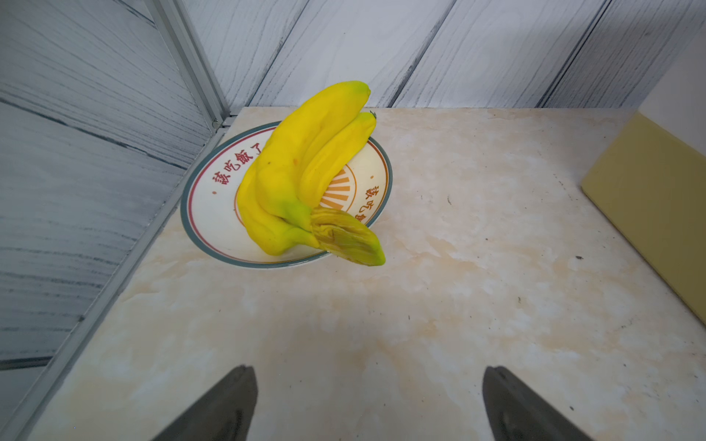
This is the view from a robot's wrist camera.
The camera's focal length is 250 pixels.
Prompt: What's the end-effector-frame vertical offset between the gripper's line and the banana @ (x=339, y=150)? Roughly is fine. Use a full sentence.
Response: In the end effector frame, the vertical misalignment between the approach axis and the banana @ (x=339, y=150) is 0.05m up.

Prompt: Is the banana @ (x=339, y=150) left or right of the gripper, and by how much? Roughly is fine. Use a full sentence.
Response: With respect to the gripper tips, the lateral displacement of the banana @ (x=339, y=150) is 0.02m to the left.

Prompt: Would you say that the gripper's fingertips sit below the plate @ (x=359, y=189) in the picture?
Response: Yes.

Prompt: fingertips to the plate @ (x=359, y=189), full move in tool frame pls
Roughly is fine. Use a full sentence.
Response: To land the fingertips on the plate, translate the gripper 0.00m to the left, 0.01m up and 0.18m forward.

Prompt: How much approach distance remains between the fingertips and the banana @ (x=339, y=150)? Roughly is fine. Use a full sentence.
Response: In the pointing direction, the distance still to close between the jaws and the banana @ (x=339, y=150) is 0.19m.

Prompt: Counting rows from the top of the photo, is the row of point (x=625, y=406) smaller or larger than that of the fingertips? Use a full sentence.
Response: The row number is larger for point (x=625, y=406).

